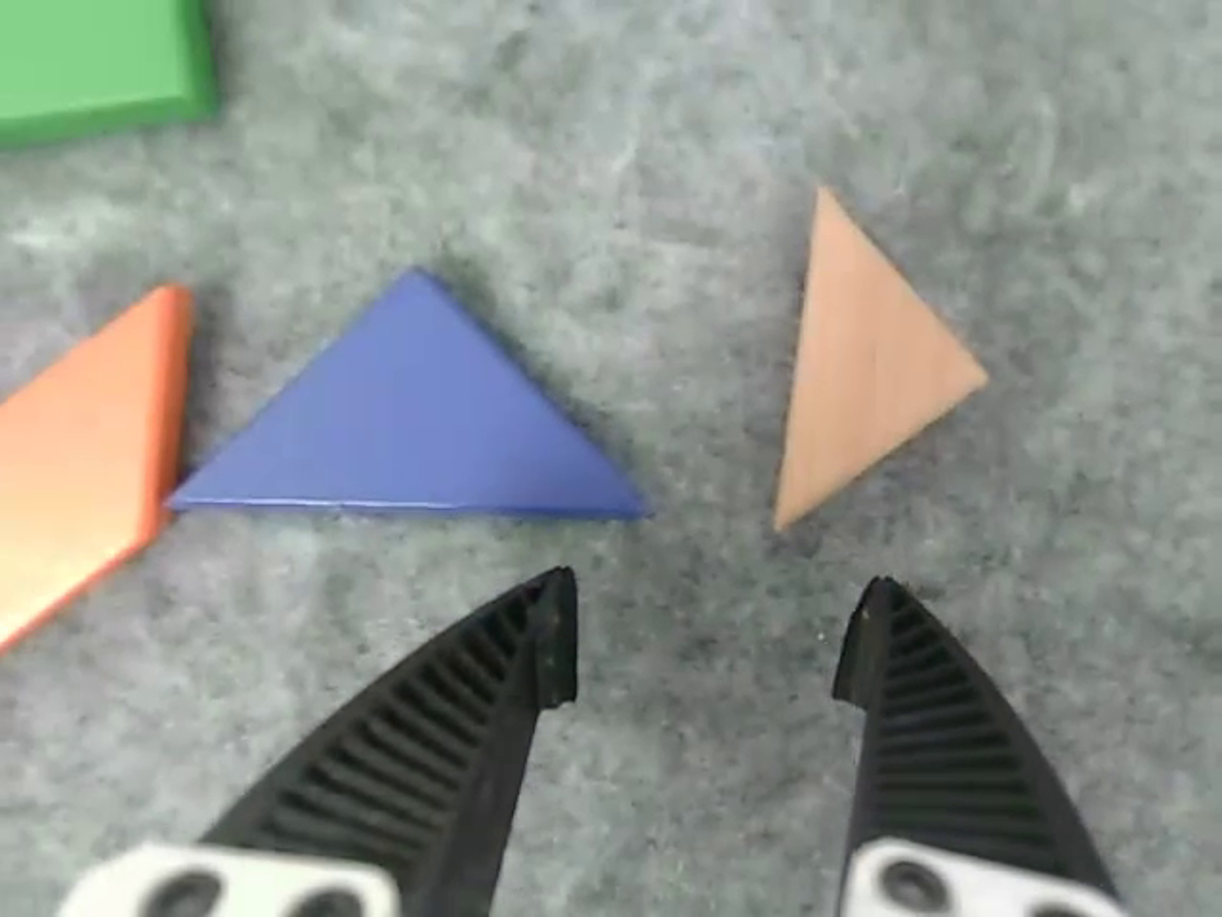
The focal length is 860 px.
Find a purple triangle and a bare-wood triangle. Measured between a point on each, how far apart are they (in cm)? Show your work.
Purple triangle: pixel (411, 430), depth ≈ 11.9 cm
Bare-wood triangle: pixel (869, 373), depth ≈ 11.8 cm
Offset across the image ≈ 6.3 cm
Depth offset = 11.9 - 11.8 = 0.1 cm
Total distance = sqrt(offset across the image^2 + depth offset^2) = sqrt(6.3^2 + 0.1^2) = 6.3 cm
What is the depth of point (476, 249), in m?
0.123
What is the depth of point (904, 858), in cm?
7.4
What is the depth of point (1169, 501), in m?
0.129
